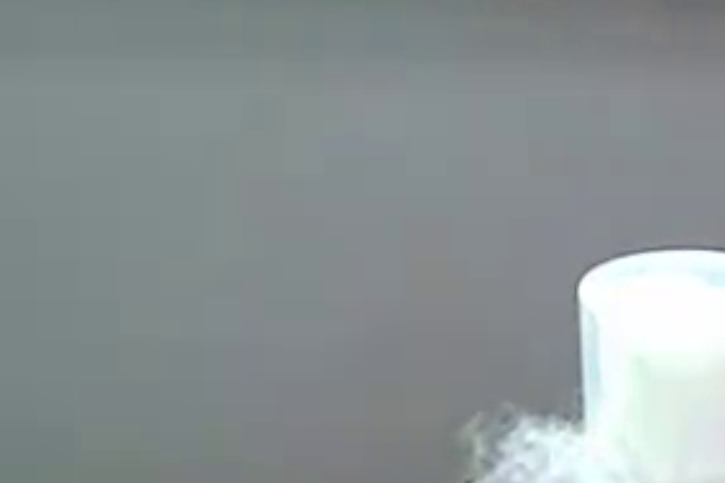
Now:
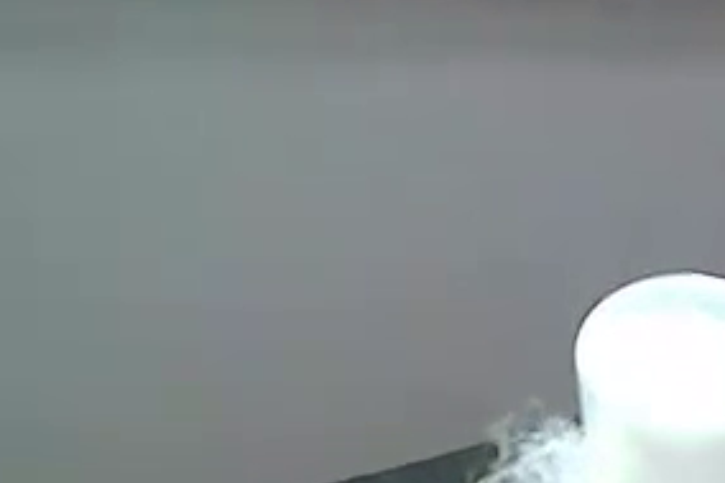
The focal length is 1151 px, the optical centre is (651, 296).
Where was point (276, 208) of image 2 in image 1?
[455, 211]
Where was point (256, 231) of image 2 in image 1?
[435, 232]
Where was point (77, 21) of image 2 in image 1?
[284, 28]
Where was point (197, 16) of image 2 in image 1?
[393, 24]
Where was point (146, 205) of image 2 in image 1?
[337, 205]
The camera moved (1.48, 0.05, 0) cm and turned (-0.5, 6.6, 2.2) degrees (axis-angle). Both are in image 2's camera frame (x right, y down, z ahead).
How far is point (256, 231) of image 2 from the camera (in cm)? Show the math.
Same point in image 1: (435, 232)
Lens distortion: small
With the camera's turn undone = (435, 232) rotated by (0.5, -6.6, -2.2) degrees = (291, 231)
Parallax in x = 291 - 256 = 35 px
Pixels from centre = 291 - 651 = -360 px
Depth = (focal length * move right - pixels from centre * move ahead) / parallax = (1151 * 1.48 - (-360) * 0) / 35 = (1703.48 - 0) / 35 = 1703.48 / 35 = 48.7 cm
